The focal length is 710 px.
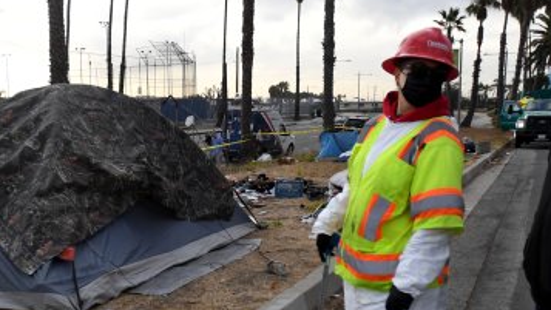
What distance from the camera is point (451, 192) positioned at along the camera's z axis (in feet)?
9.57

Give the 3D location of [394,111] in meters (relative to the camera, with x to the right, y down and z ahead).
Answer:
(0.50, -0.18, 3.23)

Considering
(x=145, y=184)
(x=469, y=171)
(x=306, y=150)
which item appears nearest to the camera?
(x=145, y=184)

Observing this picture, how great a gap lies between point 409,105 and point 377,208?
18.3 inches

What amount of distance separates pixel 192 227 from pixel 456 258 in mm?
3124

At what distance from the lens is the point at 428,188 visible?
2940mm

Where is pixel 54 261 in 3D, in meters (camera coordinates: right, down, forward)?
(-1.86, 0.89, 5.71)

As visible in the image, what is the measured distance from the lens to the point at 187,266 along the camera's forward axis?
709cm

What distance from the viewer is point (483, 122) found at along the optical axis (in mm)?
49007

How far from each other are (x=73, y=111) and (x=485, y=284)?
439 cm

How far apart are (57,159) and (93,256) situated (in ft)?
3.05

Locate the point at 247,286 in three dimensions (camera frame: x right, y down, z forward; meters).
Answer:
(-0.26, 1.22, 6.50)

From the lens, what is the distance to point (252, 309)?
571 centimetres

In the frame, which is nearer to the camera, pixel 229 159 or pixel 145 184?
pixel 145 184

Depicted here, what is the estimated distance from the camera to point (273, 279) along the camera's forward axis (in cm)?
671

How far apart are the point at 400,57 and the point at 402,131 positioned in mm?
316

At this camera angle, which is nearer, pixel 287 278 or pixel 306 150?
pixel 287 278

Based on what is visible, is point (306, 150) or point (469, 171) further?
point (306, 150)

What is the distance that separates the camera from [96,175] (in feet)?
20.7

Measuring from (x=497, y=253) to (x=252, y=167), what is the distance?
9961 millimetres

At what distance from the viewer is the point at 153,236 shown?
683 centimetres

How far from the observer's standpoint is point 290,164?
18.5m

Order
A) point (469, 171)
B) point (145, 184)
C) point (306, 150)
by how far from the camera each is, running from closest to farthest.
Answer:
point (145, 184) < point (469, 171) < point (306, 150)
